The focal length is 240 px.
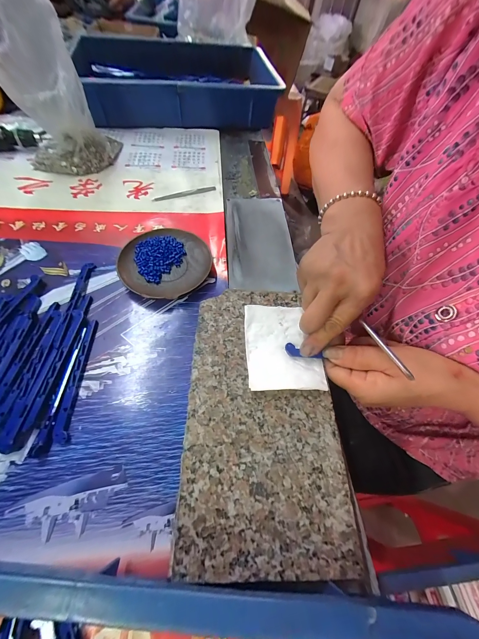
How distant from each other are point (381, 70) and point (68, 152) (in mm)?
458

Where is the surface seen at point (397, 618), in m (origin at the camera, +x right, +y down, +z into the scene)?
(0.079, 0.149, 0.121)

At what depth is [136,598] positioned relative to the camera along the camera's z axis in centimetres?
11.8

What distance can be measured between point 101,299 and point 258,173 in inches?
14.18

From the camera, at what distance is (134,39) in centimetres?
58.1

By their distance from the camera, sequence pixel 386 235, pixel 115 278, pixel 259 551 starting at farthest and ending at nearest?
pixel 115 278
pixel 386 235
pixel 259 551

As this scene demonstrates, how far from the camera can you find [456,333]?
0.199 meters

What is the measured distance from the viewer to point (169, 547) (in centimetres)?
18.3

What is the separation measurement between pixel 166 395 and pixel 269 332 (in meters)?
0.121

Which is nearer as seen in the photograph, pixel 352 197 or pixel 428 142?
pixel 428 142

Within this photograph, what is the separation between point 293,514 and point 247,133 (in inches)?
26.15

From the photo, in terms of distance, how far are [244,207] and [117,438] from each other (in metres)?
0.357

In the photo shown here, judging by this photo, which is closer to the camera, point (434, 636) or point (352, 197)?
point (434, 636)

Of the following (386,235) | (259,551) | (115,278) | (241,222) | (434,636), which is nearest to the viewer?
(434,636)

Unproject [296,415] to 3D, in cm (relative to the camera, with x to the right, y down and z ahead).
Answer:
(5.1, 8.6, 21.8)

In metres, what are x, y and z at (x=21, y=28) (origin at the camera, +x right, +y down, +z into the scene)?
(-0.249, -0.333, 0.276)

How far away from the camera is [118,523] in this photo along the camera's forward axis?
0.188m

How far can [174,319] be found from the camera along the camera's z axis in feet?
0.932

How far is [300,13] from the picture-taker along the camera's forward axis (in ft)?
2.989

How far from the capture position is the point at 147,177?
0.425 m

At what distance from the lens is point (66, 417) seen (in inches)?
8.67

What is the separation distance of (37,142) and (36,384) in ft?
1.503

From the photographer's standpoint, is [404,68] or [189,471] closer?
[189,471]
